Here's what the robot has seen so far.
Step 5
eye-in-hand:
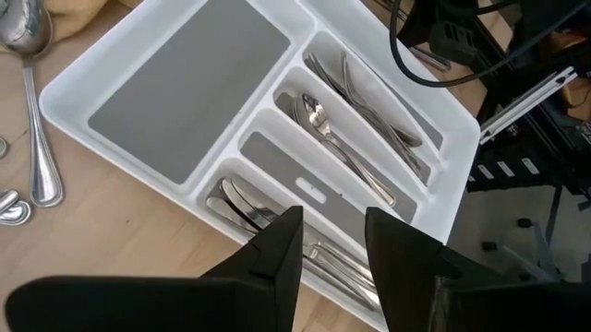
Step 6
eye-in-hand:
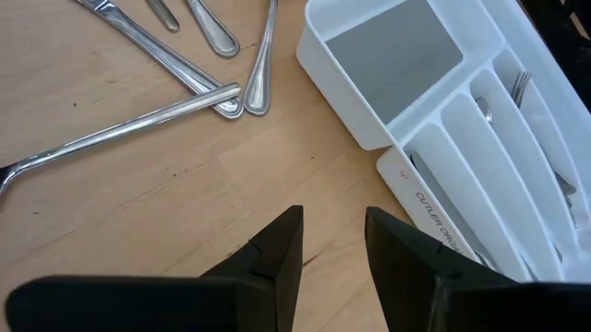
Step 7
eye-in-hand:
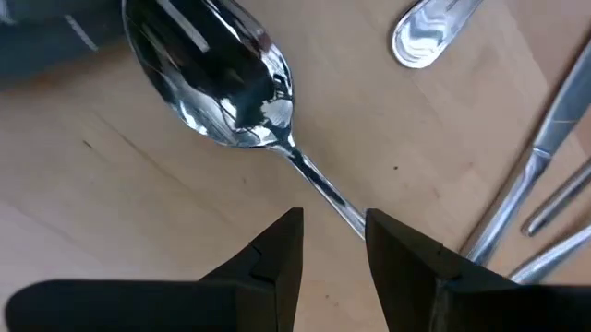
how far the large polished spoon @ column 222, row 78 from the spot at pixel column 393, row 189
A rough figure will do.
9 cm.

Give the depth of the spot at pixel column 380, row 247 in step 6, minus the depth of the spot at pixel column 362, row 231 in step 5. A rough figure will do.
-27 cm.

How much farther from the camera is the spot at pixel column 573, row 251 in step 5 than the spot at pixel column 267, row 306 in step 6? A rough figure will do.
194 cm.

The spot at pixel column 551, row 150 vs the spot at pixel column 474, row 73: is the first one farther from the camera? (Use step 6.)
Yes.

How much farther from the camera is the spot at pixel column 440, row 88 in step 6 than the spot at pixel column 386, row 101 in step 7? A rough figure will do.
19 cm.

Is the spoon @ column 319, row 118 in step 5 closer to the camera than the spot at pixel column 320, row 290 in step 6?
No.

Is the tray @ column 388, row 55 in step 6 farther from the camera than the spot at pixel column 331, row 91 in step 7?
Yes.

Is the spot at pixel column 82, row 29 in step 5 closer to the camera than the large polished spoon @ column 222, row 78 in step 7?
No.

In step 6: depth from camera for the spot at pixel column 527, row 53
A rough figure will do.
36 cm.

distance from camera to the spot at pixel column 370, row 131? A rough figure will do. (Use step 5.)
34 cm.

